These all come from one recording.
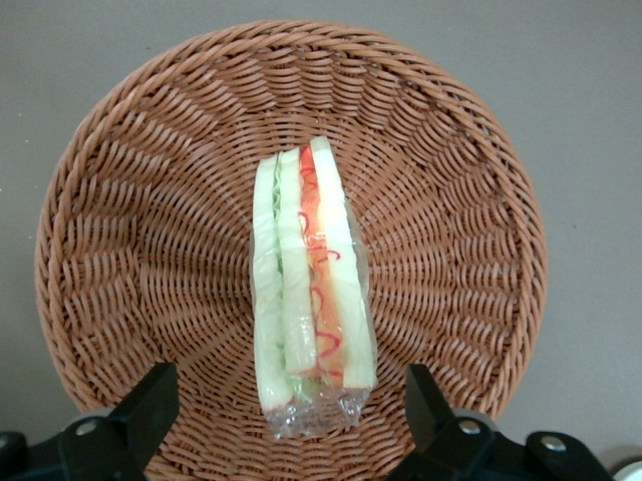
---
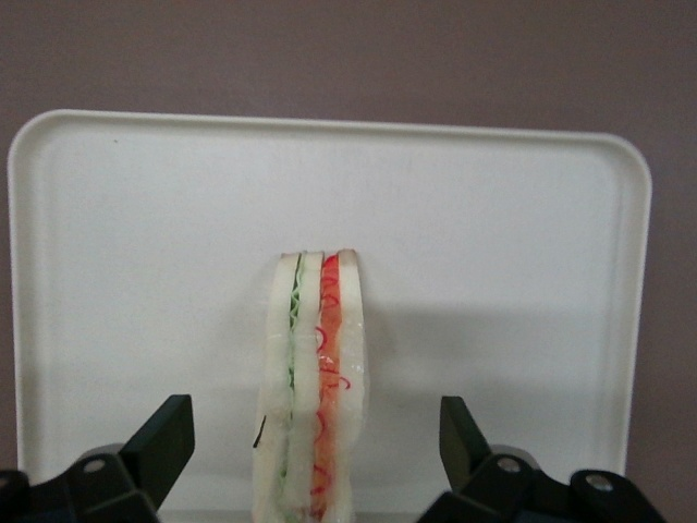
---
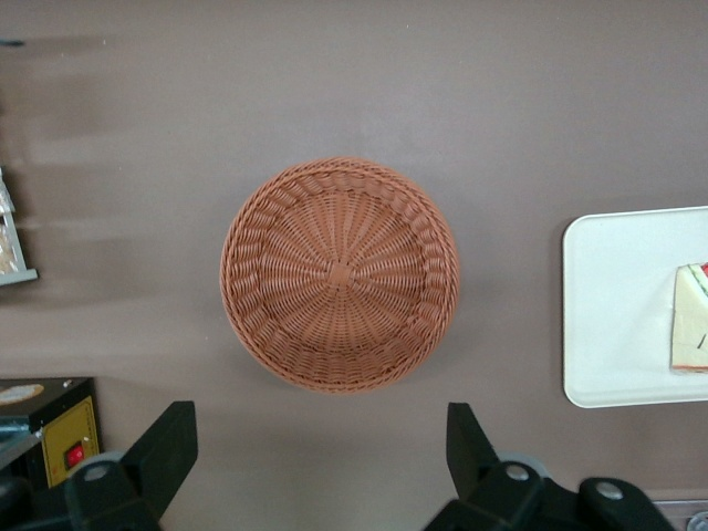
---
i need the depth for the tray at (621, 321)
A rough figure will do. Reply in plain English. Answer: It's roughly 578 millimetres from the lens.
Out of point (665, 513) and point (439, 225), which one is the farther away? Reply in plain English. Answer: That's point (665, 513).
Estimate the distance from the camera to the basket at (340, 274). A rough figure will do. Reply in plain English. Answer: 567 millimetres, roughly.
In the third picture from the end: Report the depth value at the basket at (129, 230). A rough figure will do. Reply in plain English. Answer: 256 millimetres or so.
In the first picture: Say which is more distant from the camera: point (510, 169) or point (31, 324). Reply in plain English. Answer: It's point (31, 324).
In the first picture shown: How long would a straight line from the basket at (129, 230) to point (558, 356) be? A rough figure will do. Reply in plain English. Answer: They're about 323 millimetres apart.
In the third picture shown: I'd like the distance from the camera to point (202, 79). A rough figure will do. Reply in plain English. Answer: Estimated at 548 millimetres.
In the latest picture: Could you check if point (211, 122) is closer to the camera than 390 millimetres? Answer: nope
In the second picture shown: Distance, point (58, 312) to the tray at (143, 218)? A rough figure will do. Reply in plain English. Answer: Somewhere around 78 millimetres.
